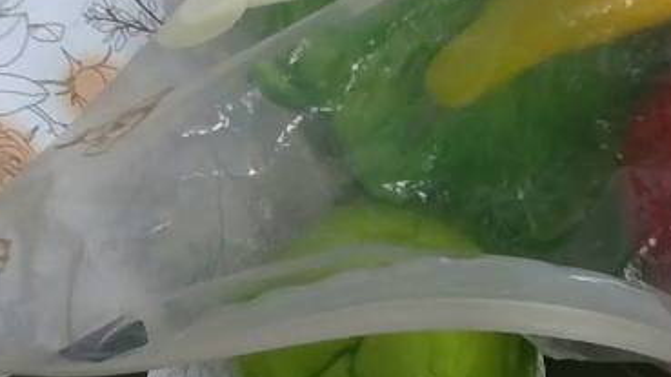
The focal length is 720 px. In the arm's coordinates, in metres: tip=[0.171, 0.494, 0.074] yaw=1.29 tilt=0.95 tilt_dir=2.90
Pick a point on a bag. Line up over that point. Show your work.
Bag: pixel (622, 124)
Where the gripper would land: (343, 338)
Offset right in the picture ≈ 0.050 m
Offset up in the picture ≈ 0.037 m
Picture right, in the arm's axes = (cos(yaw), sin(yaw)) = (cos(1.29), sin(1.29)) = (0.277, 0.961)
Picture up, in the arm's axes = (-sin(yaw), cos(yaw)) = (-0.961, 0.277)
Move = offset right × picture right + offset up × picture up = 0.050 × (0.277, 0.961) + 0.037 × (-0.961, 0.277) = (-0.022, 0.058) m
Target = tip + move = (0.171, 0.494) + (-0.022, 0.058) = (0.149, 0.552) m
Distance to move = √((-0.022)² + 0.058²) = 0.062 m
Lined up before the move (within 0.02 m)? 0.062 ≥ 0.02, so no
